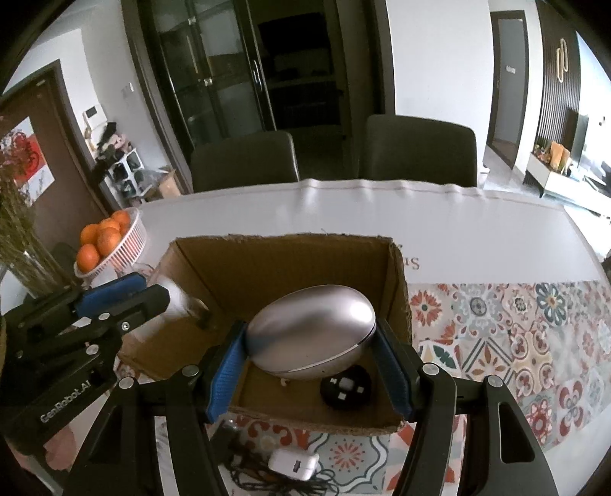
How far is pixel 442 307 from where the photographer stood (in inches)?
11.32

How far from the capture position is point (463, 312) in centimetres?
27.5

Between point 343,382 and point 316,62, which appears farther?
point 316,62

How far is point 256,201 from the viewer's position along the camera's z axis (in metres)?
0.528

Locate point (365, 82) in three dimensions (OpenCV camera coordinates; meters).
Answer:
(0.334, -1.070, 1.071)

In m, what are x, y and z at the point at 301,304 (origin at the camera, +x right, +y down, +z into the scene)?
(-0.003, 0.018, 0.099)

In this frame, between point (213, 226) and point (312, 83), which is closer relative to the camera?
point (213, 226)

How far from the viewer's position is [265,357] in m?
0.097

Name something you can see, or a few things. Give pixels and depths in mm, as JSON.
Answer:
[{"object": "egg-shaped case", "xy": [311, 336], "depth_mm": 94}, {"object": "black disc", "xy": [345, 387], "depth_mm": 211}]

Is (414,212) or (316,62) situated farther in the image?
(316,62)

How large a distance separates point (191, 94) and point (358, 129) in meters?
1.153

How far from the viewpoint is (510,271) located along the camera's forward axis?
0.974ft

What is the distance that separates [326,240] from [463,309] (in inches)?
9.32

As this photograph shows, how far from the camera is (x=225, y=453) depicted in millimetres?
185

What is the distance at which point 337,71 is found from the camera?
105.7 cm

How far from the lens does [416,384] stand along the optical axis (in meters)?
0.067

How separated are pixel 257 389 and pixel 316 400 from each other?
7.3 cm

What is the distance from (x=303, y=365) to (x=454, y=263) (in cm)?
33.9
